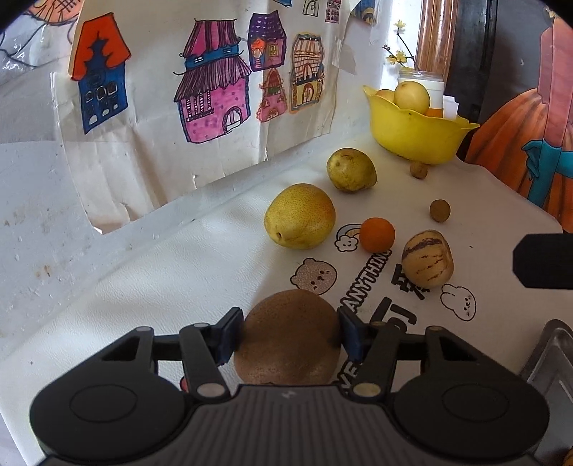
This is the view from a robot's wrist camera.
camera depth of the spot at pixel (178, 378): 14cm
farther from lens, the spot at pixel (214, 228) or the spot at pixel (311, 149): The spot at pixel (311, 149)
closest between the spot at pixel (444, 311) and the spot at pixel (335, 145): The spot at pixel (444, 311)
the spot at pixel (216, 93) depth estimate: 20cm
the spot at pixel (109, 87) observed depth: 12cm
